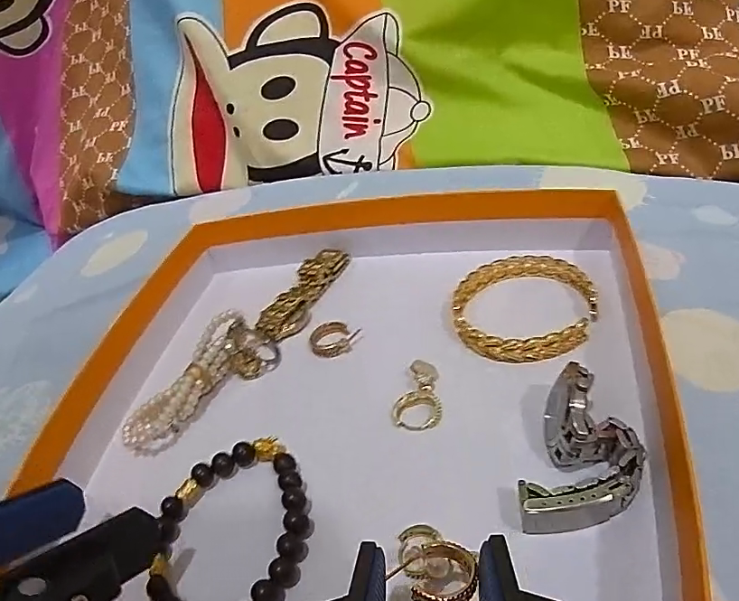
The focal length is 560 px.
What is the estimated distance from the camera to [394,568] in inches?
5.52

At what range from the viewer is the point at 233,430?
20.0cm

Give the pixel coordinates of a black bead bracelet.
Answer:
(235, 539)

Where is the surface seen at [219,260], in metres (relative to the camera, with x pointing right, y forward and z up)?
(-0.080, 0.294, 0.023)

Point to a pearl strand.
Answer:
(181,395)

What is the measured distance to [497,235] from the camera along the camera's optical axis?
255mm

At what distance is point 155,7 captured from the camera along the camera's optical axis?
43.1 cm

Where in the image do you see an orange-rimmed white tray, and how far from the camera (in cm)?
(687, 467), 12.1 cm

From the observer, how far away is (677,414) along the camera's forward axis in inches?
5.39

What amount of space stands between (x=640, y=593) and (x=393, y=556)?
69mm

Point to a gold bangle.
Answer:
[524,309]

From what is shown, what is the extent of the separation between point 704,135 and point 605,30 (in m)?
0.111

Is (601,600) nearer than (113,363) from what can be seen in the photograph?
Yes

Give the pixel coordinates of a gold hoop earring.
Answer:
[444,582]

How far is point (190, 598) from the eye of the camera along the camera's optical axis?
0.145m

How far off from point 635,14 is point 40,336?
0.465 m

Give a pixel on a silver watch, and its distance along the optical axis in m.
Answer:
(583, 449), 0.151 m

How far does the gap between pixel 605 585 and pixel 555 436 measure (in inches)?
1.95

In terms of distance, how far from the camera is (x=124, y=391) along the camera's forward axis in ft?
0.715

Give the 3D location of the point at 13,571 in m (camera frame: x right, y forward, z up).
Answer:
(-0.085, 0.099, -0.056)

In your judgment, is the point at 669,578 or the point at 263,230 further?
the point at 263,230

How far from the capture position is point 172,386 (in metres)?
0.218

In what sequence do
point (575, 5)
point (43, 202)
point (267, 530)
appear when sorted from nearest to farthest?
point (267, 530) < point (575, 5) < point (43, 202)
